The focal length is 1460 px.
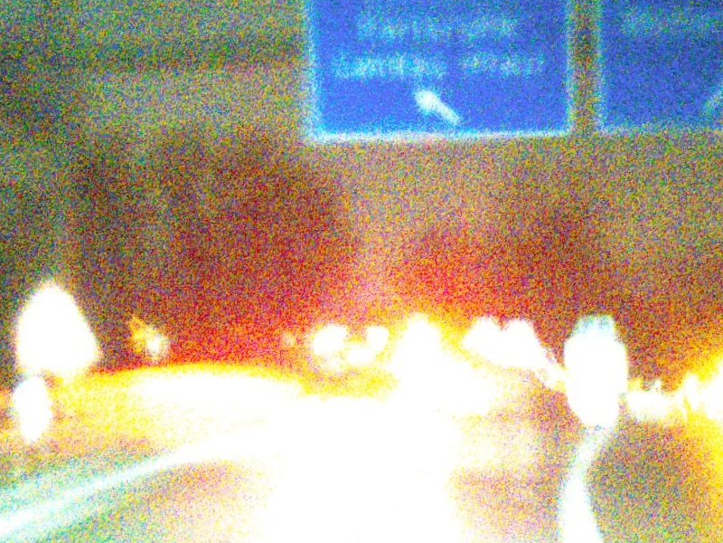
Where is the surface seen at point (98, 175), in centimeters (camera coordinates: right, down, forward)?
(-529, -183, 2934)

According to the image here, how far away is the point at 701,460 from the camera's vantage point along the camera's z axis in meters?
25.1

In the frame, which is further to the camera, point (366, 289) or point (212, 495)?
point (366, 289)

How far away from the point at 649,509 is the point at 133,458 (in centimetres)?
1042

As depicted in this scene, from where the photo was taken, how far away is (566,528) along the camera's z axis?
14340 mm

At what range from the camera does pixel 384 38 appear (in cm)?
2500

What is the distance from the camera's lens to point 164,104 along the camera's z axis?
2483 centimetres

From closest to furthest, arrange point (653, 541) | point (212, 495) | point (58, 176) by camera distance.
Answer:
point (653, 541) → point (212, 495) → point (58, 176)

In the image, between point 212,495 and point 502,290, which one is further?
point 502,290

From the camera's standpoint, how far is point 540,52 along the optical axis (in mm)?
25059

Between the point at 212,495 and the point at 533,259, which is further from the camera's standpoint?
the point at 533,259

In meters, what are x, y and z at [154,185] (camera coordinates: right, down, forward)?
(-3.53, -1.41, 24.97)

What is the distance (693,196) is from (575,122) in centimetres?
237

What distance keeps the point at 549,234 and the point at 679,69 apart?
11.2 feet

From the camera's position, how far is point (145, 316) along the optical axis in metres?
25.0

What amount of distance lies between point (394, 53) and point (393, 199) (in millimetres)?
2344

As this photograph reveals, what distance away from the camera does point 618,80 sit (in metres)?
25.1

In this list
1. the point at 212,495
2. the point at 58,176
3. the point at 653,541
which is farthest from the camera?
the point at 58,176

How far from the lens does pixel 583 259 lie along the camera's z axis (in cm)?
2520

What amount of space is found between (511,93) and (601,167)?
194 cm

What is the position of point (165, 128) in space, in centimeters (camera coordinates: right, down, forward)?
(-331, -229, 2477)

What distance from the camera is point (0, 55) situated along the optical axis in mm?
25649

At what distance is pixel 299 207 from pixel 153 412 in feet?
13.7
